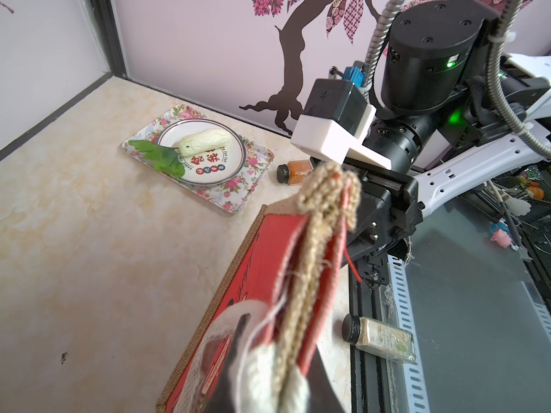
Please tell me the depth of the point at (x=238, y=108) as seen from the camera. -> 71.5 centimeters
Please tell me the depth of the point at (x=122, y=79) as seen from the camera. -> 62.0 centimeters
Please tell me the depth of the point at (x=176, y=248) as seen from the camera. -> 41.7 centimeters
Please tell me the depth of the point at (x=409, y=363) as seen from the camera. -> 42.4 centimeters
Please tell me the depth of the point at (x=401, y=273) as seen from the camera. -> 52.8 centimeters
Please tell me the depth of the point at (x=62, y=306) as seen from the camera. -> 32.7 centimeters
